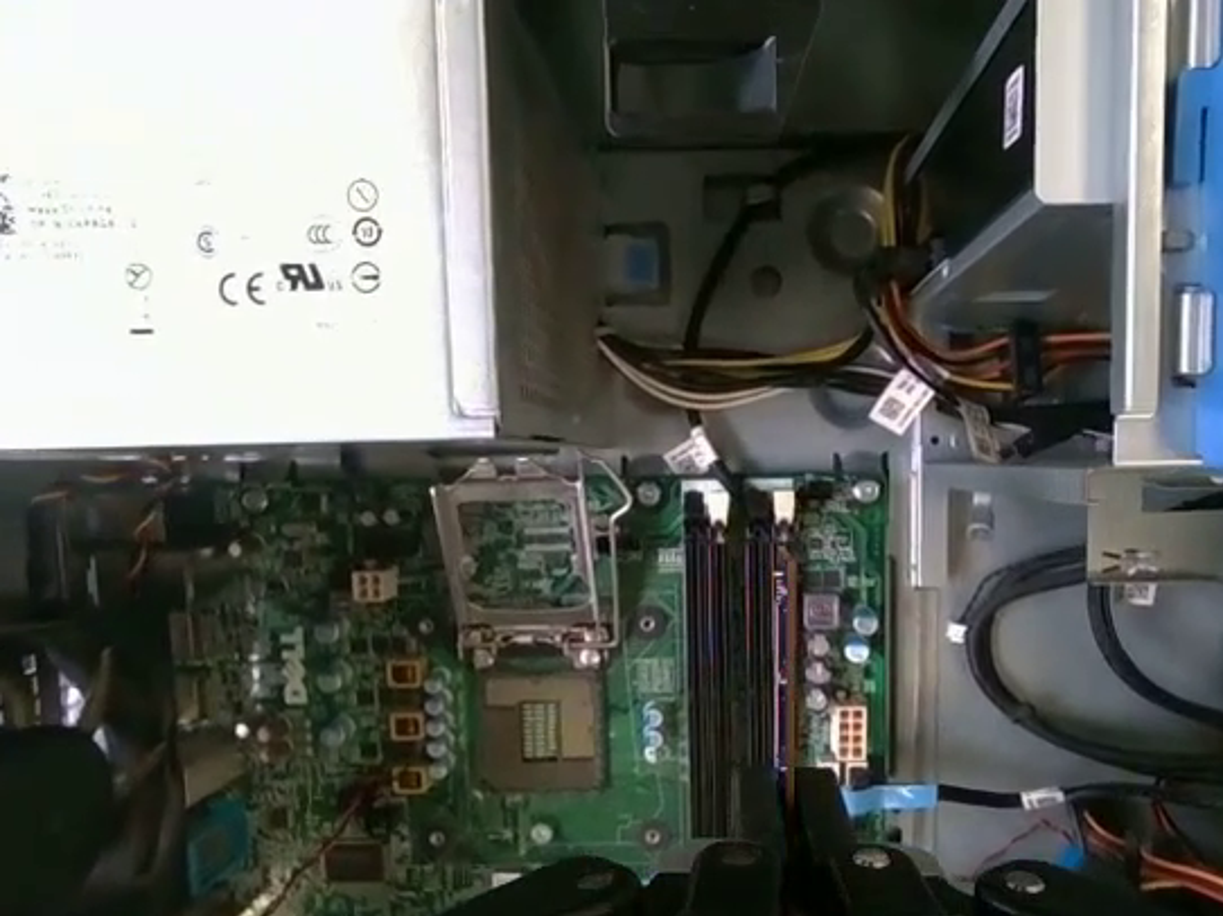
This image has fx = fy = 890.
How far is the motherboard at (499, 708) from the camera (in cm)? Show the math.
Physical span ≈ 22.2 cm
Edge pixels: (243, 739), (884, 663)
Span in pixels = √((884 - 243)² + (739 - 663)²) = 645 px
Distance = focal length · physical span / span in pixels = 890 · 22.2 / 645 = 30.6 cm
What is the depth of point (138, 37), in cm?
14.7
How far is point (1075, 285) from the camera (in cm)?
21.9
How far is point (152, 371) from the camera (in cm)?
15.3
